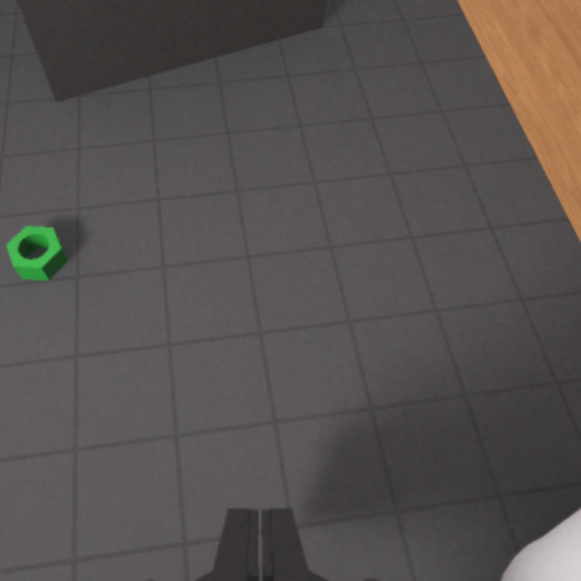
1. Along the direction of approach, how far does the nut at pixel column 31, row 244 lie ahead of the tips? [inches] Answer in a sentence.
The approach-axis offset between the TCP and the nut at pixel column 31, row 244 is 3.4 in.
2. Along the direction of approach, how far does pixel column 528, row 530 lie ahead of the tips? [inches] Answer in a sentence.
The approach-axis offset between the TCP and pixel column 528, row 530 is 1.1 in.
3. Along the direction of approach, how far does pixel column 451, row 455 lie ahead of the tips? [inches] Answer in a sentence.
The approach-axis offset between the TCP and pixel column 451, row 455 is 1.7 in.
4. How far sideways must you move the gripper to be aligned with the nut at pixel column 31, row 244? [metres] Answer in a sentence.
Seen from the wrist camera, the nut at pixel column 31, row 244 is offset from the fingertips by 0.094 m to the left.
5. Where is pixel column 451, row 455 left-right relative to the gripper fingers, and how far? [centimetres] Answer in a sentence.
The left/right gap between the gripper fingers and pixel column 451, row 455 measures 6.6 cm to the right.
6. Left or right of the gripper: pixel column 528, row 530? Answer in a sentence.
Relative to the gripper, pixel column 528, row 530 is on the right.
